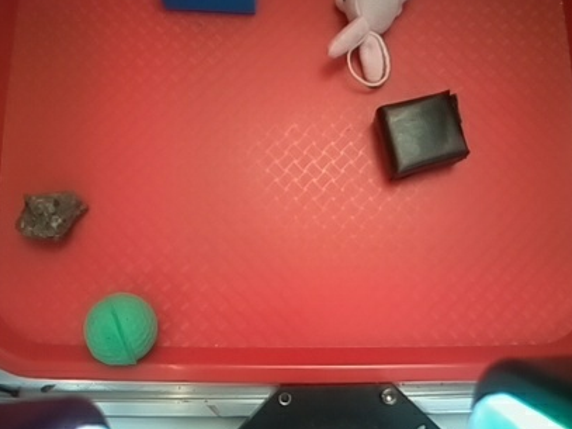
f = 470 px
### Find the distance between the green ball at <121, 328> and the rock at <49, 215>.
8.6 cm

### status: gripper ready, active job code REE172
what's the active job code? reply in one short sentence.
the active job code is REE172.

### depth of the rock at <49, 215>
28.2 cm

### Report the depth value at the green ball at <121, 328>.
25.4 cm

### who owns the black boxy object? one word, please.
unknown

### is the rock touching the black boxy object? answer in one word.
no

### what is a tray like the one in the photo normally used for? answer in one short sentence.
it's normally used for holding or carrying things.

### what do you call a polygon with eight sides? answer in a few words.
an octagon

